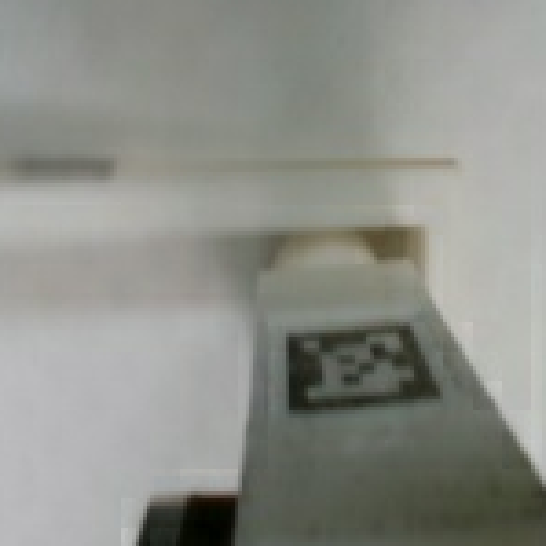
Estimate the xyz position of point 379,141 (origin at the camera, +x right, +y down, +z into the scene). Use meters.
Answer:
(0.021, -0.015, 0.111)

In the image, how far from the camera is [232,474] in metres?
0.150

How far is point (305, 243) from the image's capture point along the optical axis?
11.6cm

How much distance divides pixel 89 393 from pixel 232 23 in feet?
0.230

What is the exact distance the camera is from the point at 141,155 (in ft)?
0.380

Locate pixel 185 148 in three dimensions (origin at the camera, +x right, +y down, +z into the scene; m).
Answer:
(-0.017, -0.014, 0.115)

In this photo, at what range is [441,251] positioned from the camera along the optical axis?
113 mm

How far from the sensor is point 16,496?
15.6cm

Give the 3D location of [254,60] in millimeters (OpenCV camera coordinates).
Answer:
(-4, -23, 112)

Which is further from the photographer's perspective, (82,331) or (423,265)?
(82,331)

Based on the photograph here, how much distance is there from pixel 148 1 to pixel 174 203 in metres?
0.022

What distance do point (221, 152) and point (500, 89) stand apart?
5.5cm

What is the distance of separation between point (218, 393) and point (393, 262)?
53mm

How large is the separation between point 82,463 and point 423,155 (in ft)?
0.317

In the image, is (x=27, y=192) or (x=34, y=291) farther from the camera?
(x=34, y=291)

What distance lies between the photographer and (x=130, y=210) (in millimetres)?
117

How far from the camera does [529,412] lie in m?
0.115

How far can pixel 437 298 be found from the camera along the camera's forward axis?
0.114 meters

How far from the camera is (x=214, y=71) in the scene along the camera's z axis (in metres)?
0.113

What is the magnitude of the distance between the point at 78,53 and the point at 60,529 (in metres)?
0.075

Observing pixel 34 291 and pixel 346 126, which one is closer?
pixel 346 126
